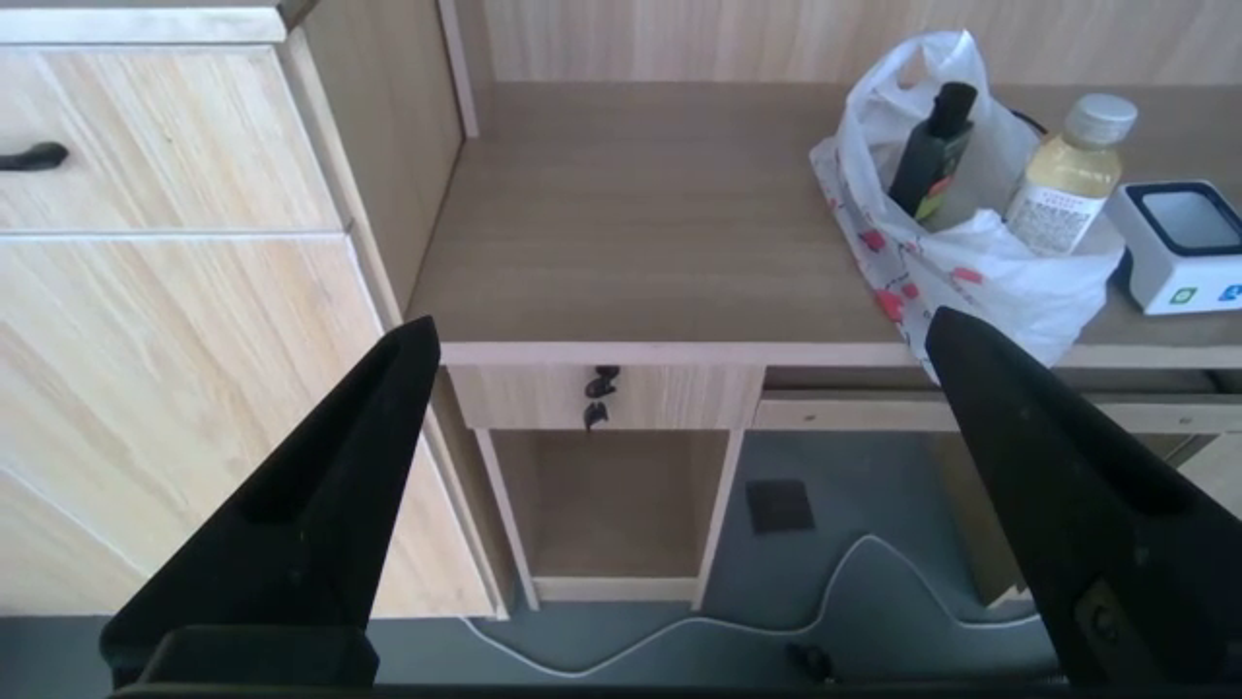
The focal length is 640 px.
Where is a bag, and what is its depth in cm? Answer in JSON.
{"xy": [963, 268], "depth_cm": 47.0}
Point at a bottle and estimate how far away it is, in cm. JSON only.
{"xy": [1072, 175], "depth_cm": 46.7}
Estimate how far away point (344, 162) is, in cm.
41.8
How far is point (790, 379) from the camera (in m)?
0.606
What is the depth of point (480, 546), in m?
0.818
